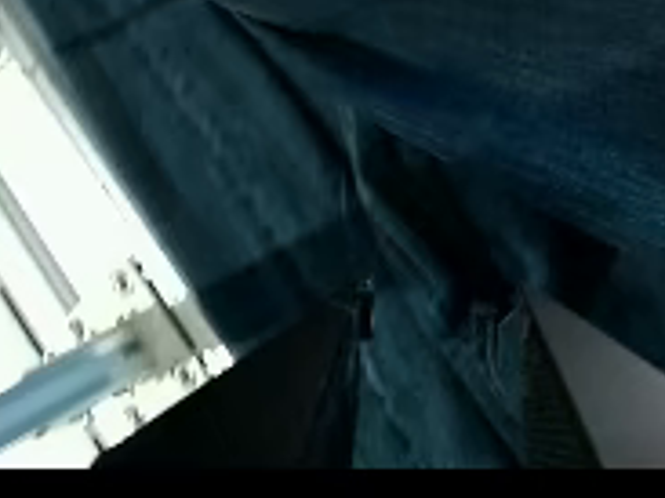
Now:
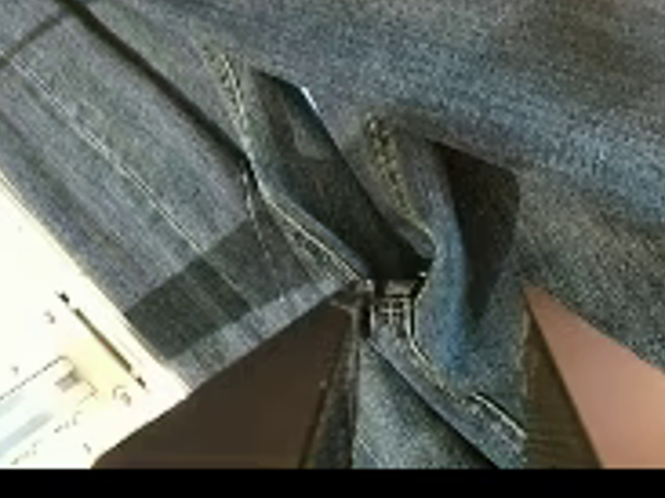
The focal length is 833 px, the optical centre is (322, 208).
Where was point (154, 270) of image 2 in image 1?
[233, 252]
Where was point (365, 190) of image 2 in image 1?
[465, 205]
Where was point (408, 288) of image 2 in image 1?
[493, 311]
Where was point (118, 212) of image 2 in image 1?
[207, 190]
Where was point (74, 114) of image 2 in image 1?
[181, 88]
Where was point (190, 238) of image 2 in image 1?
[276, 225]
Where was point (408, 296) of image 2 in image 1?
[493, 318]
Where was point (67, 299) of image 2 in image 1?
[140, 269]
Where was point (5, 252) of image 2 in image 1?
[87, 213]
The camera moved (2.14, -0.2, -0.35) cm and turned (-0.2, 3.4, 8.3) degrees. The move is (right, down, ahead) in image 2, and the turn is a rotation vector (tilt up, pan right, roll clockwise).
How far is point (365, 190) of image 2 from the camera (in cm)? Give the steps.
Match in image 1: (465, 205)
Lens distortion: small
Without the rotation = (465, 205) rotated by (0.2, -3.4, -8.3) degrees = (413, 185)
Parallax in x = 413 - 365 = 48 px
Pixels from centre = 413 - 322 = 91 px
Depth = (focal length · move right - pixels from centre · move ahead) / parallax = (833 · 2.14 - 91 · (-0.35)) / 48 = (1782.62 - (-31.85)) / 48 = 1814.47 / 48 = 37.8 cm
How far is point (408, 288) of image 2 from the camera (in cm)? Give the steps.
Match in image 1: (493, 311)
Lens distortion: small
Without the rotation = (493, 311) rotated by (0.2, -3.4, -8.3) degrees = (455, 285)
Parallax in x = 455 - 408 = 47 px
Pixels from centre = 455 - 322 = 133 px
Depth = (focal length · move right - pixels from centre · move ahead) / parallax = (833 · 2.14 - 133 · (-0.35)) / 47 = (1782.62 - (-46.55)) / 47 = 1829.17 / 47 = 38.9 cm
